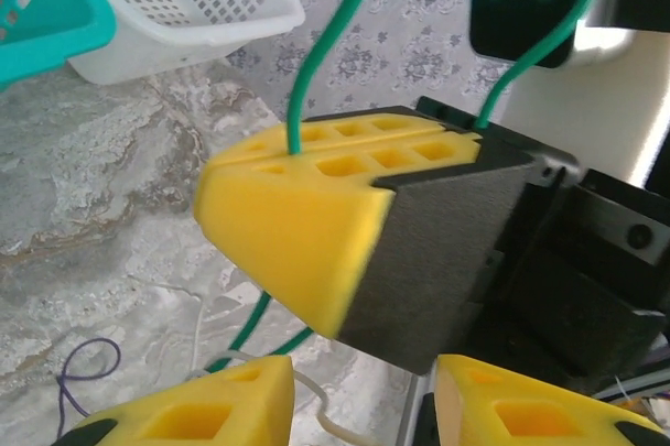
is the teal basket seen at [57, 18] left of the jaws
yes

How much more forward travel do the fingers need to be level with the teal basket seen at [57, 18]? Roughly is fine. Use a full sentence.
The approach depth from the fingertips to the teal basket seen at [57, 18] is about 20 cm.

